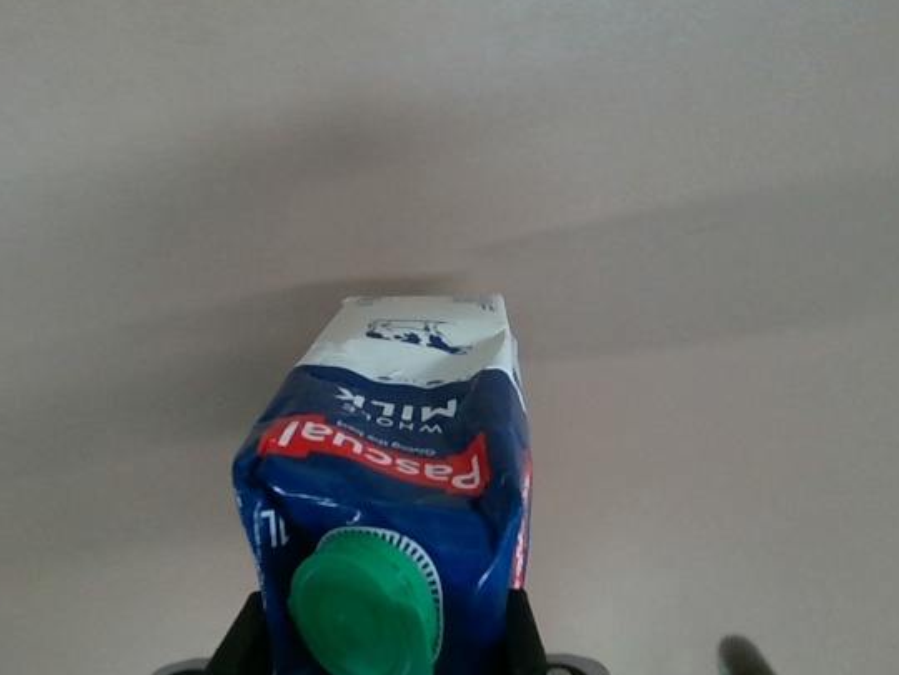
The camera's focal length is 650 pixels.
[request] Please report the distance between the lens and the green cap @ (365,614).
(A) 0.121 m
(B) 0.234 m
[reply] A
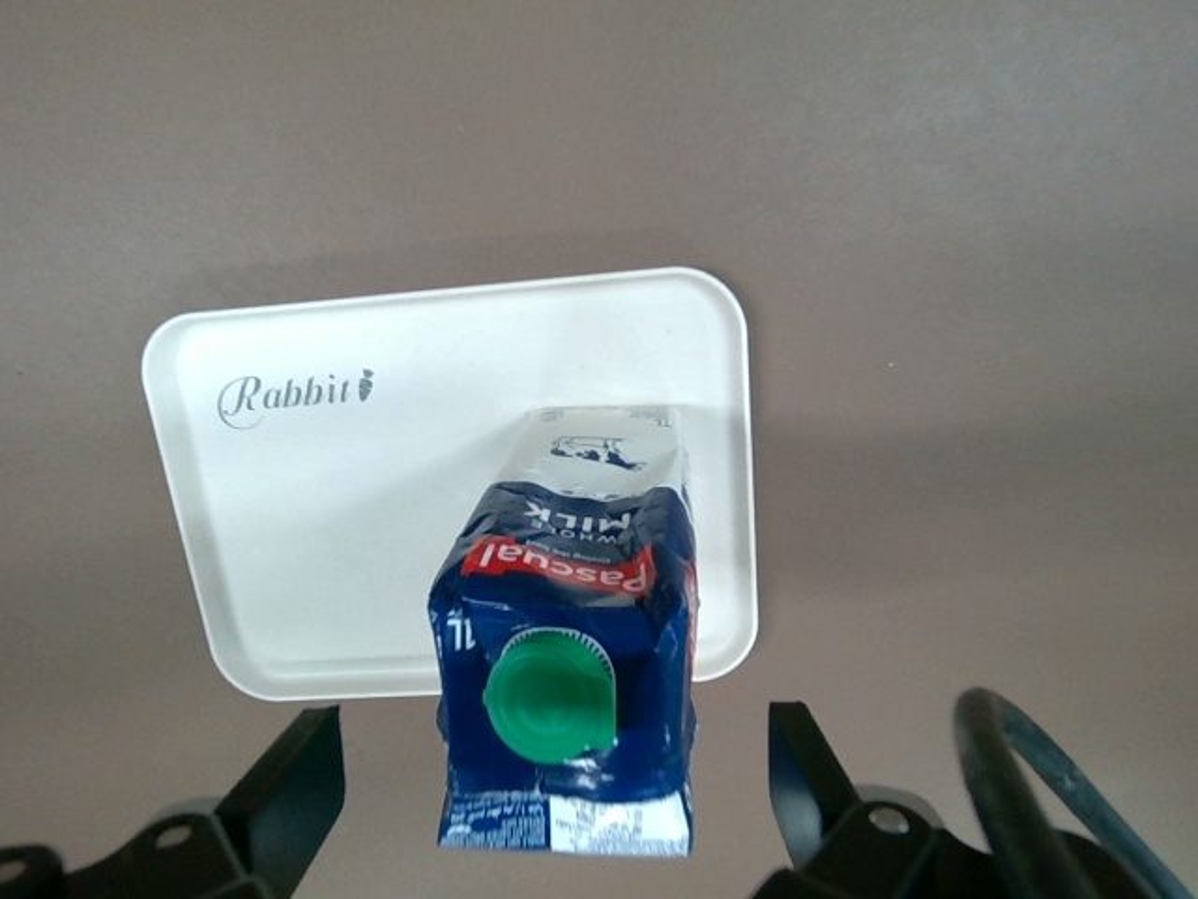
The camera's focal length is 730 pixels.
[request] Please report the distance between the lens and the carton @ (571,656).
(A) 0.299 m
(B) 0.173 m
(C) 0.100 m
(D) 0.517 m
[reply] B
